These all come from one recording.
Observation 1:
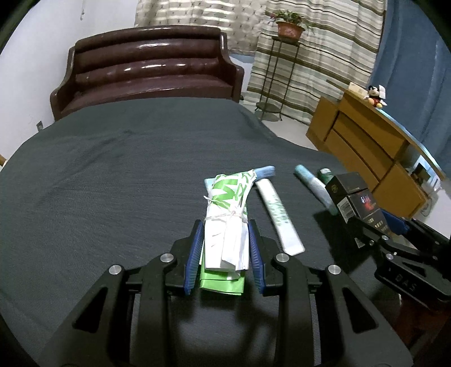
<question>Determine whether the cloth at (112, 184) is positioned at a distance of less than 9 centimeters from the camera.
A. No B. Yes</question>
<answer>A.</answer>
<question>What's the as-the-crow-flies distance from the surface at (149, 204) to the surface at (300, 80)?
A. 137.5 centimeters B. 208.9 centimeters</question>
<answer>B.</answer>
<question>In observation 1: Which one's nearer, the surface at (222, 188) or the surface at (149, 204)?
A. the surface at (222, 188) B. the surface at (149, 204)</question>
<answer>A.</answer>
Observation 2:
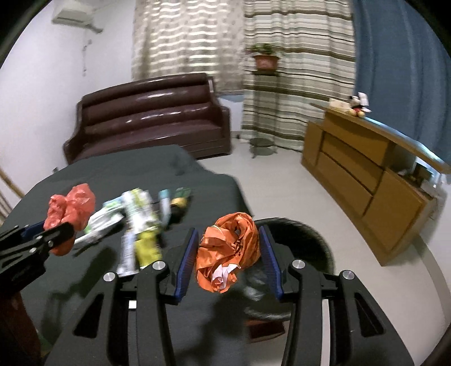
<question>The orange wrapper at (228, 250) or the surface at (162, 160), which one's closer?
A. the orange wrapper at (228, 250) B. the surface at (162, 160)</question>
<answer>A.</answer>
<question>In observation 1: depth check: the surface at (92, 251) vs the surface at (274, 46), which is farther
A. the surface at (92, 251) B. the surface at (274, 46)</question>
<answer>B.</answer>
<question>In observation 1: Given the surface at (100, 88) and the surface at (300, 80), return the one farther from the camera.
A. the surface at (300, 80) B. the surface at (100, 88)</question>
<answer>A.</answer>
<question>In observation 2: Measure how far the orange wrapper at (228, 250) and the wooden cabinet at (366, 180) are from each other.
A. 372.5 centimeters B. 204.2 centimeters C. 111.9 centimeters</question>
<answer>C.</answer>
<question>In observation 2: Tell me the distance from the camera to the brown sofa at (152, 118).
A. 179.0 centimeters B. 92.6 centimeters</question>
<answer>A.</answer>
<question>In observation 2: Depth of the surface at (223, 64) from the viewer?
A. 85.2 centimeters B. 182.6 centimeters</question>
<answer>B.</answer>
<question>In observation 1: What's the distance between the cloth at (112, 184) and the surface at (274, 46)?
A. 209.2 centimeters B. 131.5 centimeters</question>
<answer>A.</answer>
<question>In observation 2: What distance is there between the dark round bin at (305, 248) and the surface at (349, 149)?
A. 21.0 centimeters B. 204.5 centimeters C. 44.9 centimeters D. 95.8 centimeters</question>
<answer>D.</answer>
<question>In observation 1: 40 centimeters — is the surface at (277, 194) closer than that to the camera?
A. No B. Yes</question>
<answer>B.</answer>
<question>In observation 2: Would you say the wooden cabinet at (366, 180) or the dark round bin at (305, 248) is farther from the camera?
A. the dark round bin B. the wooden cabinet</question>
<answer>B.</answer>
